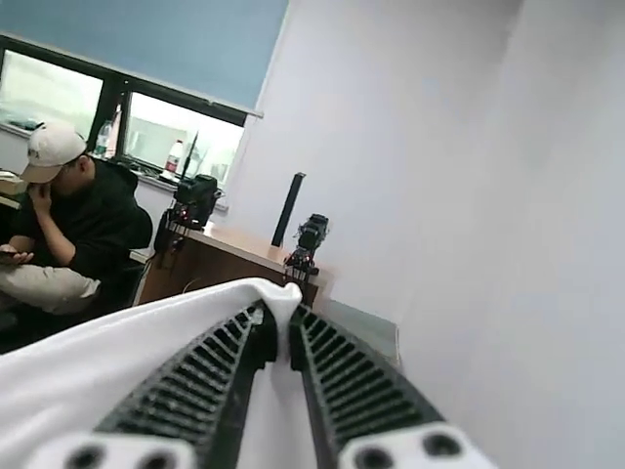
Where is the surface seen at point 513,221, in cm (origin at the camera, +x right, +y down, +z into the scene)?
(68.7, -2.2, 148.5)

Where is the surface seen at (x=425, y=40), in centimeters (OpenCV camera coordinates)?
(53.9, -85.3, 203.1)

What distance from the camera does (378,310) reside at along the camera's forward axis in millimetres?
2063

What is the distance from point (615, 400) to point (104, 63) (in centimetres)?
254.7

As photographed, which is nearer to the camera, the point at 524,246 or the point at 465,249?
the point at 524,246

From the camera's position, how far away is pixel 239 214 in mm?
2185

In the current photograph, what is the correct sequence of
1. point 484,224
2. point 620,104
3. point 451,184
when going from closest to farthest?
point 620,104 < point 484,224 < point 451,184

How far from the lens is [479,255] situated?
1.611 meters

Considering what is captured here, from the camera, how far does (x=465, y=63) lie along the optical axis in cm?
199.4

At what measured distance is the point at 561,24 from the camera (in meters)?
1.627

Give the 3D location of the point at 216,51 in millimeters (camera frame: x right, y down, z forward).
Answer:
(-457, -889, 2243)

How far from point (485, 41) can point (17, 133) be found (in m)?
2.402

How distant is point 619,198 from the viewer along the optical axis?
1040 mm

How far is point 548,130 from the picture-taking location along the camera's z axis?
1.478 m

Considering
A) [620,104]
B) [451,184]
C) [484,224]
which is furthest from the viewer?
[451,184]

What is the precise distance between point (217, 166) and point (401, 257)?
1036mm

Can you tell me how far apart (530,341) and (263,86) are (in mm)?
1641

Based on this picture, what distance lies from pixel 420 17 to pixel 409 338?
1.441 meters

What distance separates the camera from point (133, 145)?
2380mm

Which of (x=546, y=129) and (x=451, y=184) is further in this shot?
(x=451, y=184)

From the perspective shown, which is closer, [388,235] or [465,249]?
[465,249]

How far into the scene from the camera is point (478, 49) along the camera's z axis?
1.984 meters

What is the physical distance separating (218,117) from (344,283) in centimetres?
105.4
